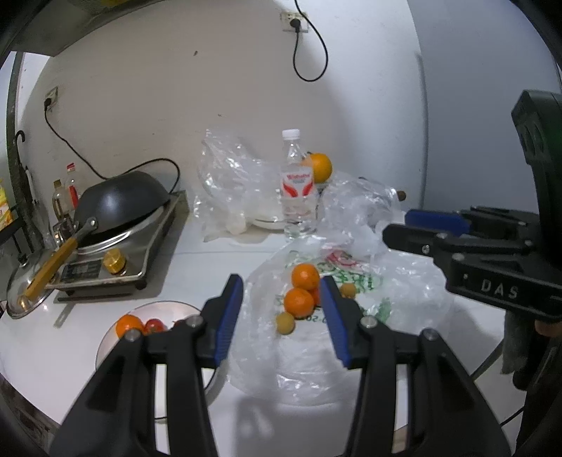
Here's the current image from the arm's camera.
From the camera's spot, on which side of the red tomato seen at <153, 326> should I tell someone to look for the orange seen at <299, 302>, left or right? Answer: right
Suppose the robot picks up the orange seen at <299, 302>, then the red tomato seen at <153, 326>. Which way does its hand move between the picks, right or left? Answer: left
